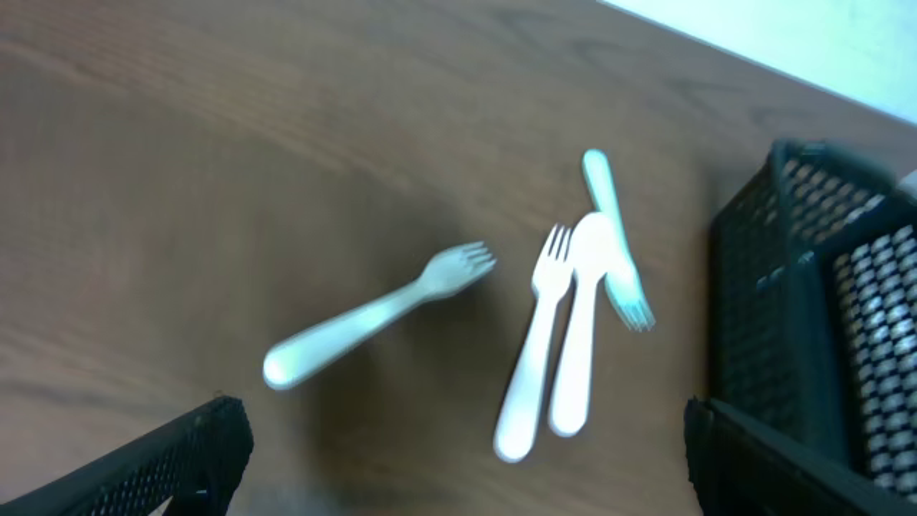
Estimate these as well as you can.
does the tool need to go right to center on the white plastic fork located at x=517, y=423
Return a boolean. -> true
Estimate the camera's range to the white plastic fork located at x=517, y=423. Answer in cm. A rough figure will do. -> The camera is 27 cm from the white plastic fork located at x=517, y=423.
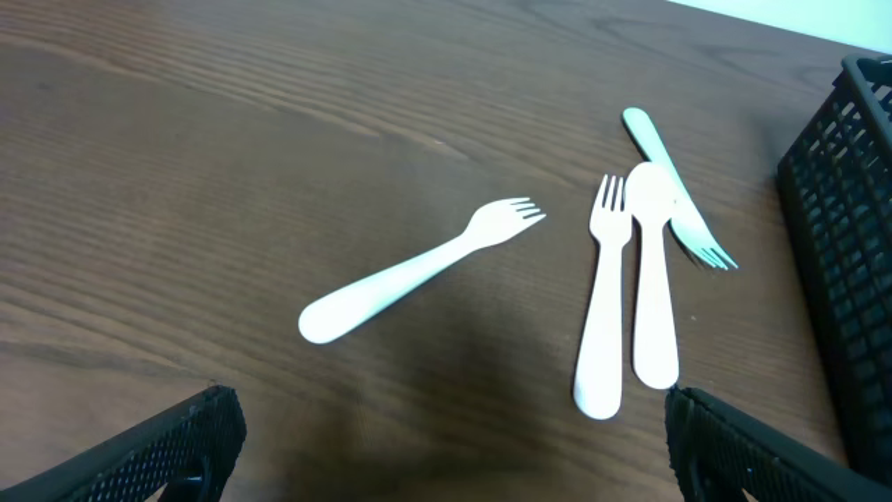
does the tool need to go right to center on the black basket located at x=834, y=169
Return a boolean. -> true
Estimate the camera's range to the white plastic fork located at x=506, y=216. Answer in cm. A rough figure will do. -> The camera is 27 cm from the white plastic fork located at x=506, y=216.
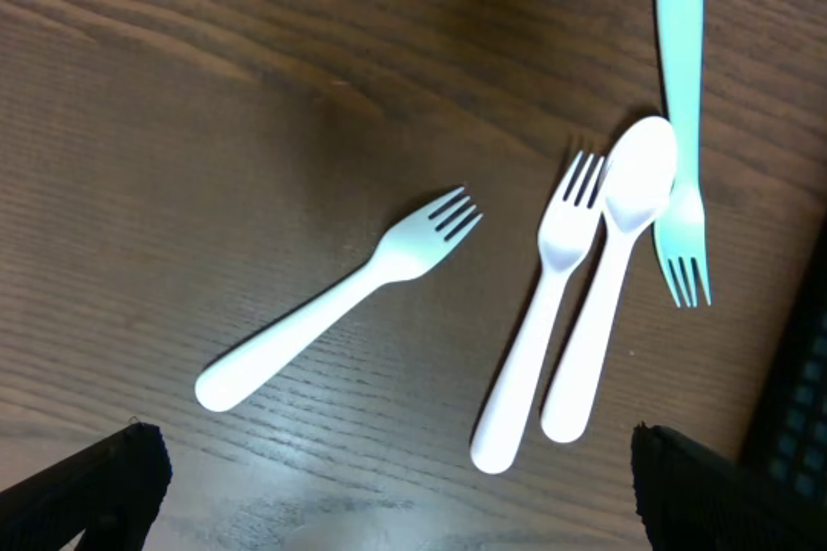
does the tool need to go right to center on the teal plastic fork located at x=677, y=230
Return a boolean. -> true
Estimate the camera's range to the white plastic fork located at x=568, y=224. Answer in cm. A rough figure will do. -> The camera is 24 cm from the white plastic fork located at x=568, y=224.
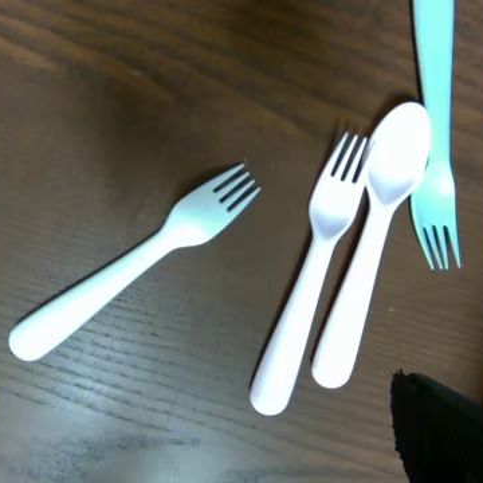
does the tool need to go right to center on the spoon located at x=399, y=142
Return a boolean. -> true
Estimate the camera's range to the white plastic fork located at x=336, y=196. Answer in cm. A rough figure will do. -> The camera is 24 cm from the white plastic fork located at x=336, y=196.
